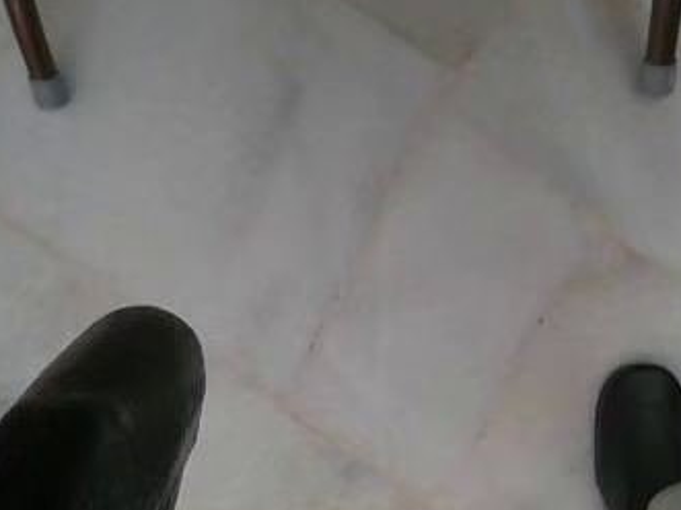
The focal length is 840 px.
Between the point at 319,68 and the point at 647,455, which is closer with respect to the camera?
the point at 647,455

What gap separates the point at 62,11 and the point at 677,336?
543mm

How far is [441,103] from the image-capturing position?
2.089 ft

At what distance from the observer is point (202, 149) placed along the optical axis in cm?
66.9

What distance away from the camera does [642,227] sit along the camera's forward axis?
609 millimetres

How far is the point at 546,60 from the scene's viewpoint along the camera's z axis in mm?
629

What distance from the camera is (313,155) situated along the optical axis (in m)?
0.649

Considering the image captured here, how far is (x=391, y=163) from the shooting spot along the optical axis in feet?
2.099

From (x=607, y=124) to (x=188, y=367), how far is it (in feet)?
1.883

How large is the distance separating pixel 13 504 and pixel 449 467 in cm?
58.2

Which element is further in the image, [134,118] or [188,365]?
[134,118]

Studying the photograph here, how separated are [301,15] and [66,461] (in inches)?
24.84

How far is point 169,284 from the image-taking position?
0.661m

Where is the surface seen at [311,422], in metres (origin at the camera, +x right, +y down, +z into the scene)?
(-0.022, 0.130, 0.638)

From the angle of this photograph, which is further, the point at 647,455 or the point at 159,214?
the point at 159,214

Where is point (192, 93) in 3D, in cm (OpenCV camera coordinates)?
(-11.6, -12.7, 67.7)

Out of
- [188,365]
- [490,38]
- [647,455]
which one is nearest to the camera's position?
[188,365]

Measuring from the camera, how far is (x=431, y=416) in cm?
62.4

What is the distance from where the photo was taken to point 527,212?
0.622 m

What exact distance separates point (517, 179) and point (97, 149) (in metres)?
0.334

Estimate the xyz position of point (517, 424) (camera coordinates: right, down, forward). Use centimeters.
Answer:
(13.4, 12.9, 61.3)

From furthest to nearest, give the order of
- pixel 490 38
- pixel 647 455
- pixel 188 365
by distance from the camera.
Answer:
pixel 490 38 > pixel 647 455 > pixel 188 365

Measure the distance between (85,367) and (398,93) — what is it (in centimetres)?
57.6
